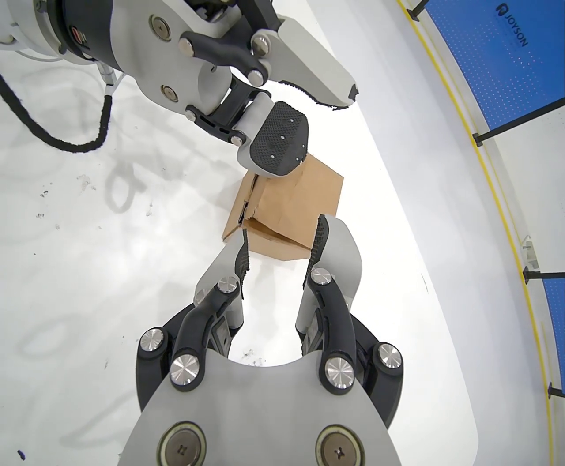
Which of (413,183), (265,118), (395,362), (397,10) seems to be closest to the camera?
(395,362)

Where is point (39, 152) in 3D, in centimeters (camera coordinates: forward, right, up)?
(18.9, -22.1, 6.9)

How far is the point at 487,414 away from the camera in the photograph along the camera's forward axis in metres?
1.359

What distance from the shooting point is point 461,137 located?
73.70 inches

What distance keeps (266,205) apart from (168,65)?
106mm

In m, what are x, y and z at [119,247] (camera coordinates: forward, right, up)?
(0.200, -0.146, -0.022)

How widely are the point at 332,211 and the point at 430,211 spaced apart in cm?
163.6

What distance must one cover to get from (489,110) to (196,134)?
283.1 centimetres

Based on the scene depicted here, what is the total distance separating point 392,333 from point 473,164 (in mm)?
2434

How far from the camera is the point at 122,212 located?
0.678ft

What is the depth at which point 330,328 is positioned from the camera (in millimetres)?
68

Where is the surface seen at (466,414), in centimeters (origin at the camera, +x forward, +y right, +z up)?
(32.2, 33.5, -32.7)

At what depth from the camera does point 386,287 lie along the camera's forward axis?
1.011 ft

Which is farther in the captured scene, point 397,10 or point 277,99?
point 397,10

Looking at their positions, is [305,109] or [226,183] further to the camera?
[305,109]

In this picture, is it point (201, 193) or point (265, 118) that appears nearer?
point (265, 118)

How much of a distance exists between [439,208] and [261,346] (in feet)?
5.898

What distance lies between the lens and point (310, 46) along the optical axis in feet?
0.291

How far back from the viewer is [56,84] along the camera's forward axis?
204 millimetres

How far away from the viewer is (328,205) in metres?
0.197

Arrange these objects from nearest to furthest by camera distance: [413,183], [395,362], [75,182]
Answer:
[395,362], [75,182], [413,183]

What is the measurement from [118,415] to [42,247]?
6.34 inches

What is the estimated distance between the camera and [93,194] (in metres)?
0.200
